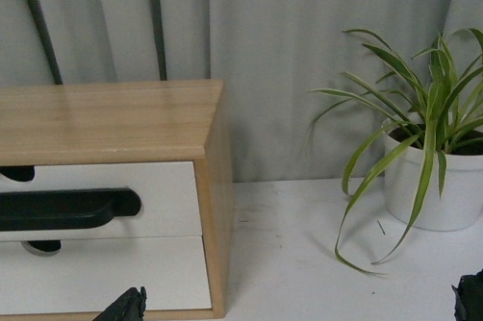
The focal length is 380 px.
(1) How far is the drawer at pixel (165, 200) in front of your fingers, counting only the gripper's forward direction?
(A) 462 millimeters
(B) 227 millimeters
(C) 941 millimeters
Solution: B
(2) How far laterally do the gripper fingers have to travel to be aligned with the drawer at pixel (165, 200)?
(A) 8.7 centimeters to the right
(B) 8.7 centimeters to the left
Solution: B
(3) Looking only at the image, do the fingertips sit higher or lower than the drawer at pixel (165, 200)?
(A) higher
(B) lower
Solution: B
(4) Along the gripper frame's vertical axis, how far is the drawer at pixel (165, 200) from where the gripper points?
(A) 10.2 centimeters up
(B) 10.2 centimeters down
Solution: B
